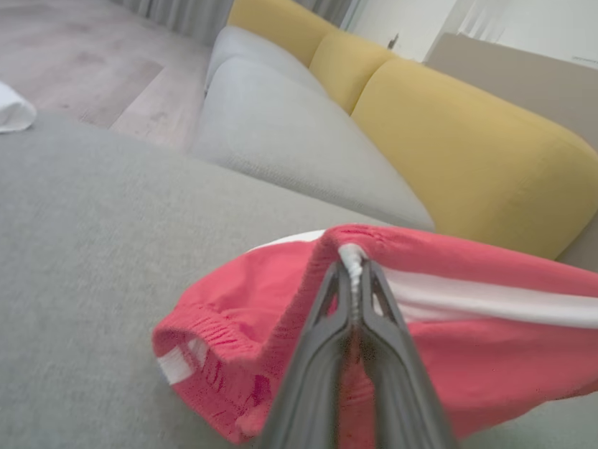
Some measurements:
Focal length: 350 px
Is it more than 820 centimeters from the camera to the spot at pixel (x=168, y=12)?
1. Yes
2. No
Answer:
2. No
Which sits in front relative to the camera, the spot at pixel (x=110, y=255) or the spot at pixel (x=560, y=49)?
1. the spot at pixel (x=560, y=49)
2. the spot at pixel (x=110, y=255)
Answer:
2. the spot at pixel (x=110, y=255)
So how far away from us is the spot at pixel (x=182, y=329) in this picture?
1. 12.2 centimeters
2. 18.2 centimeters
3. 5.5 centimeters
4. 8.2 centimeters
Answer:
2. 18.2 centimeters
what is distance of the spot at pixel (x=409, y=72) to the camera
1. 220.0 centimeters
2. 136.9 centimeters
Answer:
2. 136.9 centimeters
Report the depth value at the spot at pixel (x=283, y=113).
1. 64.4 centimeters
2. 93.9 centimeters
3. 44.2 centimeters
Answer:
2. 93.9 centimeters
From where this photo was taken, how far away is the spot at pixel (x=14, y=403)?
1. 38.4 centimeters
2. 17.8 centimeters
3. 8.3 centimeters
Answer:
2. 17.8 centimeters
